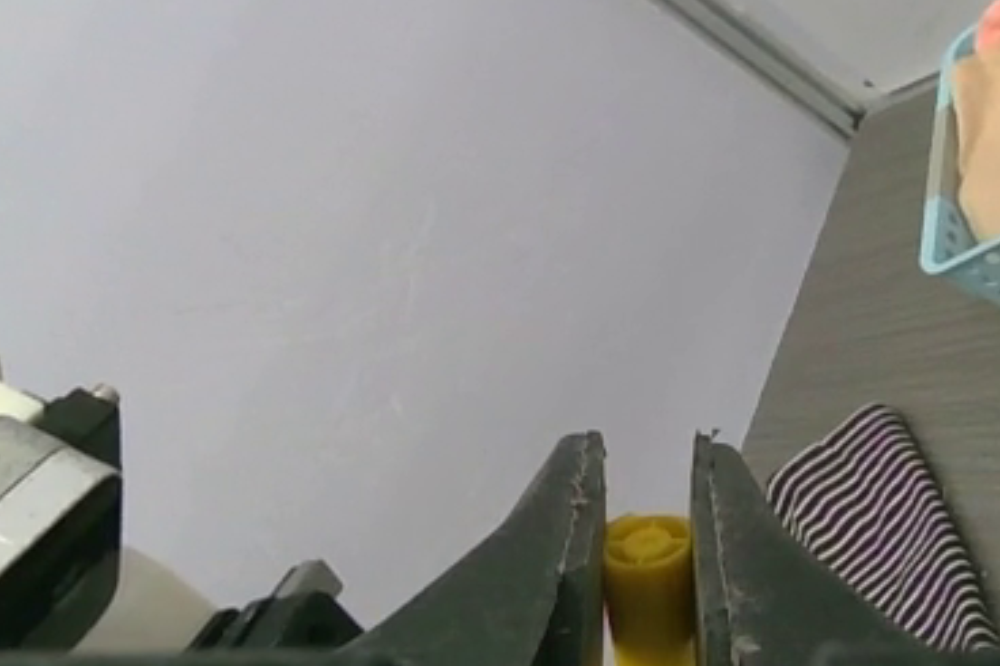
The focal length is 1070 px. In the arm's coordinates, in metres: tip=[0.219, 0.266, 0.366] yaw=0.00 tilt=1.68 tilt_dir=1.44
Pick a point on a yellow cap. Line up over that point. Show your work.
Yellow cap: at (648, 558)
Where the gripper would land: below the image
Offset right in the image: about 0.007 m
Offset up in the image: about -0.024 m (measured in the arm's xy plane; from this camera angle, the point appears above the landing spot)
Image right, in the arm's axes = (cos(yaw), sin(yaw)) = (cos(0.00), sin(0.00)) = (1.000, 0.000)
Image up, in the arm's axes = (-sin(yaw), cos(yaw)) = (0.000, 1.000)
Move = offset right * image right + offset up * image up = 0.007 * (1.000, 0.000) + (-0.024) * (0.000, 1.000) = (0.007, -0.024) m
Goal = tip + move = (0.219, 0.266) + (0.007, -0.024) = (0.226, 0.242) m
Distance to move = sqrt(0.007^2 + (-0.024)^2) = 0.025 m
Lined up before the move (within 0.02 m)? 0.025 >= 0.02, so no
